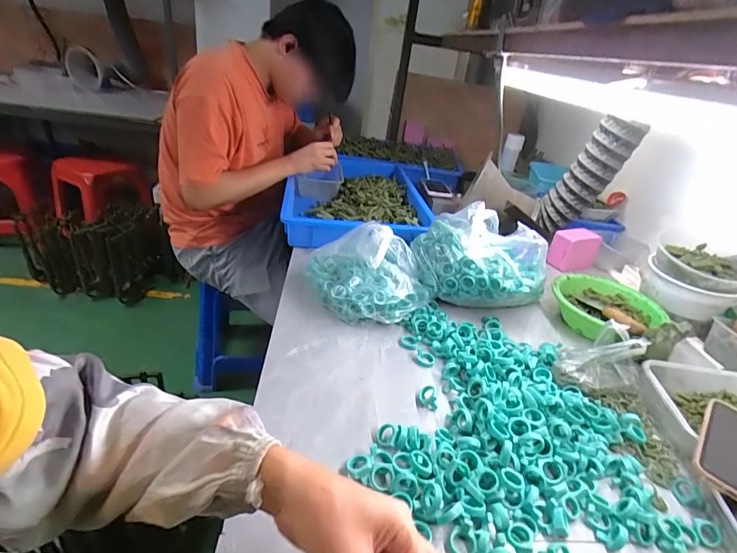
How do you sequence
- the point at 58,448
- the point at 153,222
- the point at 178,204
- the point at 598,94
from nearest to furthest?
1. the point at 58,448
2. the point at 598,94
3. the point at 178,204
4. the point at 153,222

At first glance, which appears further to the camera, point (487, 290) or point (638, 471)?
point (487, 290)

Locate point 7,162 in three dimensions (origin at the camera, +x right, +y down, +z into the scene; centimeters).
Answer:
(-184.5, -58.0, 205.3)

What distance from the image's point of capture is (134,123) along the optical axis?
2.08 meters

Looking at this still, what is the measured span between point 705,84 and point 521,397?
0.47m

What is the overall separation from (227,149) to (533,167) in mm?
1036

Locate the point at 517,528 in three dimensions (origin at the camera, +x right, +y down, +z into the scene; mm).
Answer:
(154, 261, 416)

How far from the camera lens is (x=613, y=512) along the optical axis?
1.466 ft

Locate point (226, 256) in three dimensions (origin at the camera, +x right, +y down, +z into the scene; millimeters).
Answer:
(-407, -59, 1155)

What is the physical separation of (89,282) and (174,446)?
1949 millimetres

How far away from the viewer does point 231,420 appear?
31.0 centimetres

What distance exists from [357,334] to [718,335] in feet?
2.20

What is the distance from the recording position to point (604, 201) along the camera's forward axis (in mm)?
1161

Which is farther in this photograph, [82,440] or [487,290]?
[487,290]

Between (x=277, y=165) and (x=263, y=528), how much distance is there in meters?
0.93

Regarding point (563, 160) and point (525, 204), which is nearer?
point (525, 204)

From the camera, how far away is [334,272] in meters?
0.76

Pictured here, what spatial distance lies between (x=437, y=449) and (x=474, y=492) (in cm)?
6.3

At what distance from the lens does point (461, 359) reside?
0.62m

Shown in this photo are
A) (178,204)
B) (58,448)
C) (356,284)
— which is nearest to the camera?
(58,448)

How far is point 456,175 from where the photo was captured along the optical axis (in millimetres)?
1422

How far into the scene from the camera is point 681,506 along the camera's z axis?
1.575 ft

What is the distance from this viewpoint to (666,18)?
45.6 cm
